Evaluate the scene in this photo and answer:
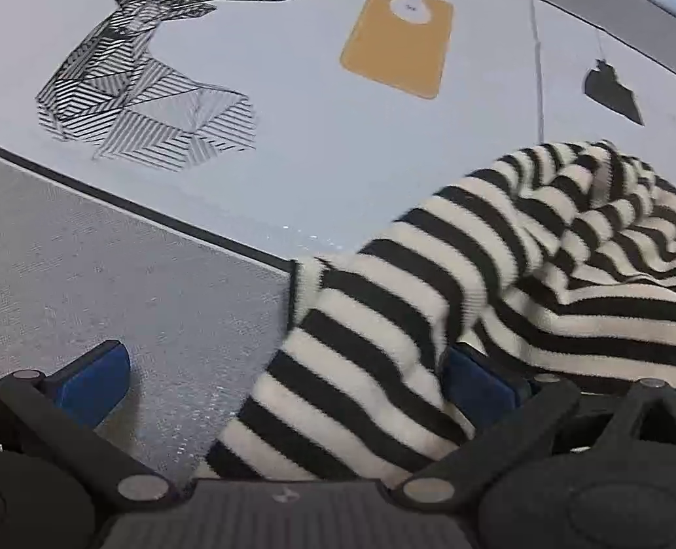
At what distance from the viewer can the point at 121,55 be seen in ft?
0.771

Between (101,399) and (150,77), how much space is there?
0.604 ft

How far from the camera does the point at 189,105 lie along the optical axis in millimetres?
228

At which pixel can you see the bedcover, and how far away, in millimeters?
[237, 66], 246 millimeters

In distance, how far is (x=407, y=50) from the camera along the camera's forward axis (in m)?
0.278

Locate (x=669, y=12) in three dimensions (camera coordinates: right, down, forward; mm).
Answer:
(425, -306, 435)

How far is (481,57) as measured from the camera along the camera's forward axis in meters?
0.292

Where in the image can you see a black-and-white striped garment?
(552,287)

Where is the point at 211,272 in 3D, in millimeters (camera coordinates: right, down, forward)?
(-51, 0, 195)

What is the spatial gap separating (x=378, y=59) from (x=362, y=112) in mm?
47

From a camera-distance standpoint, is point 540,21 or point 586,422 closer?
point 586,422

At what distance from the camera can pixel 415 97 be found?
26.1 centimetres

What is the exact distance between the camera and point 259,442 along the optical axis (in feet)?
0.481

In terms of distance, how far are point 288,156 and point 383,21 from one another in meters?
0.134

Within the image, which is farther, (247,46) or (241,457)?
(247,46)

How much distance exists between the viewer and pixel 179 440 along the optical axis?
16.6 centimetres

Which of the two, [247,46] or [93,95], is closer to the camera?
[93,95]

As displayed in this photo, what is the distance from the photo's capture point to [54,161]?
200mm
